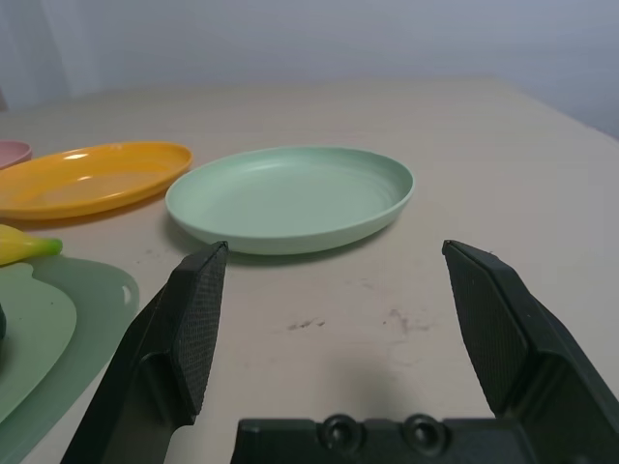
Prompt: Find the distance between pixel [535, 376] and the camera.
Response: 3.1 inches.

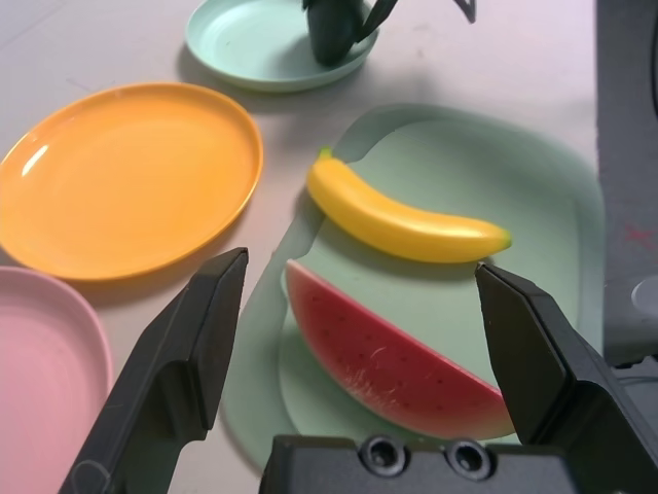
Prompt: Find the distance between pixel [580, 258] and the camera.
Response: 10.5 inches.

